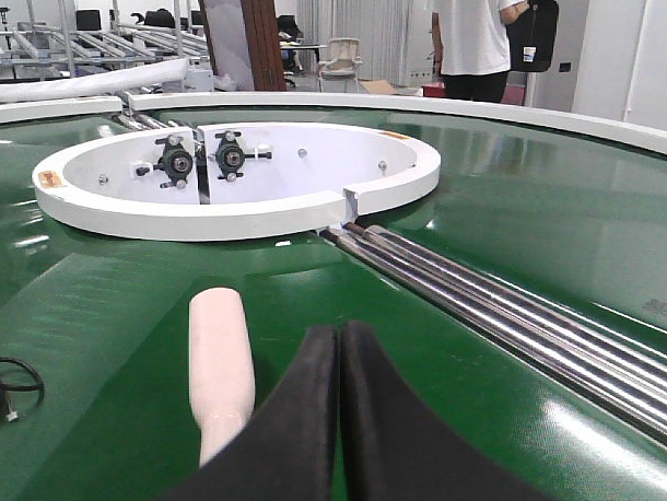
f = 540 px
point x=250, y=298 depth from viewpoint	0.525 m
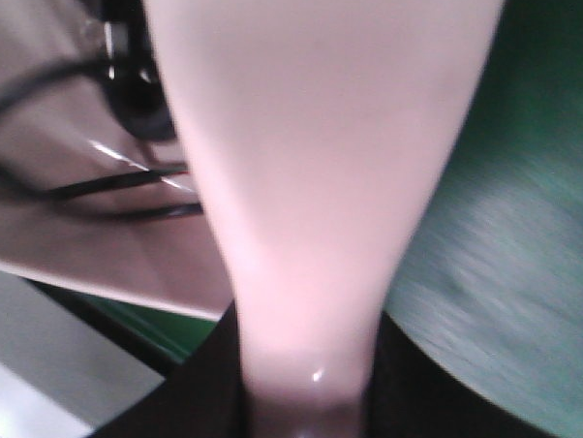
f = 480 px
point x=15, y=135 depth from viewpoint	0.184 m
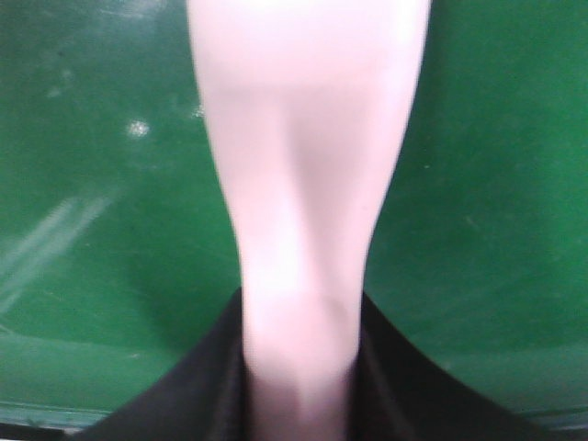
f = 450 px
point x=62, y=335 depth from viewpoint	0.167 m
